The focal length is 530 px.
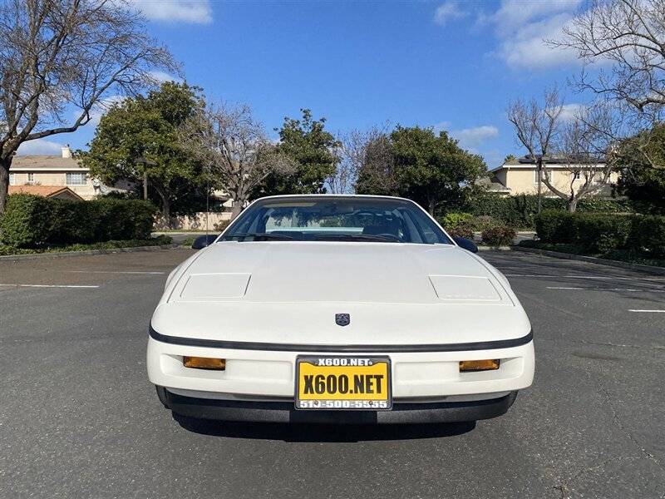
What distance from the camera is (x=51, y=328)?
5613 millimetres

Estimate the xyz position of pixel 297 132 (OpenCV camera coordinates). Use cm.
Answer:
(-254, -839, 3788)

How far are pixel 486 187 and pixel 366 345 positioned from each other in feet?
127

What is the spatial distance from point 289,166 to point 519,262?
60.6ft

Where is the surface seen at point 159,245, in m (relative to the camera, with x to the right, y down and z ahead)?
(-6.73, -0.15, 20.45)

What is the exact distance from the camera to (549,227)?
21359mm

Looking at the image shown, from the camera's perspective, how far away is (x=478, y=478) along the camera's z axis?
255cm

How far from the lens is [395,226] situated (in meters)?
4.02

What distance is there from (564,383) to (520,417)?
0.86m

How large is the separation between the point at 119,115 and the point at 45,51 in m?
23.0

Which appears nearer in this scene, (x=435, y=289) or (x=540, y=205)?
(x=435, y=289)

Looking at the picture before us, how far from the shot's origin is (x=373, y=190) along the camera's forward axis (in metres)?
35.3

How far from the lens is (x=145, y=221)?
2122 centimetres

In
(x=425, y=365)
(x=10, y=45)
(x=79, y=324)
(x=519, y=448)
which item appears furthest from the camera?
(x=10, y=45)

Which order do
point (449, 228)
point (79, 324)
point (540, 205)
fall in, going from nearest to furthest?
point (79, 324), point (449, 228), point (540, 205)

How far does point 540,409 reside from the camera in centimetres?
343

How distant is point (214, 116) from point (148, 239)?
30.7 feet

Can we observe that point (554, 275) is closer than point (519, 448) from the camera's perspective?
No

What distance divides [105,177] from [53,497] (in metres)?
37.3

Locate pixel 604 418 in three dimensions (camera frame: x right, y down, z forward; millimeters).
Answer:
(1701, 1057, 3293)

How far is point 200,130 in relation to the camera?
93.3 ft

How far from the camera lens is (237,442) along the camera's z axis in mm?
2904

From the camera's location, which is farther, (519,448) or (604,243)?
(604,243)
